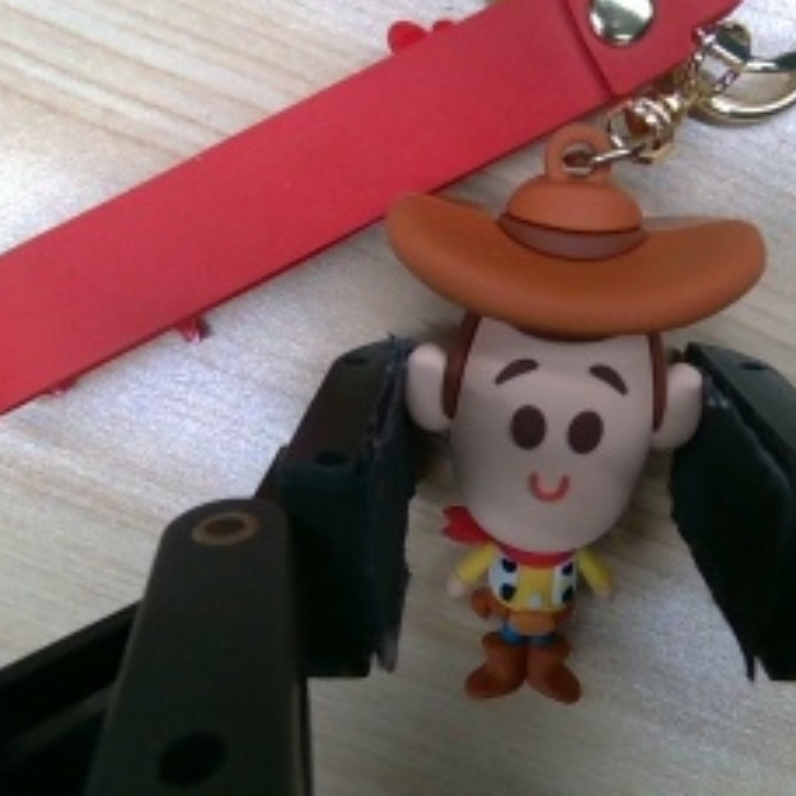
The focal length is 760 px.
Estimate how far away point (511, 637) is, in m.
0.094
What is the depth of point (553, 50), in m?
0.089
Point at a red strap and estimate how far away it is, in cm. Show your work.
Location: (427, 116)
Edge pixels: (301, 103), (364, 224)
Span in pixels = √((364 − 301)² + (224 − 103)²) = 136 px
True span ≈ 1.6 cm
Distance = focal length × true span ÷ span in pixels = 760 × 1.6 ÷ 136 = 8.9 cm
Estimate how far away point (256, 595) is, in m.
0.060
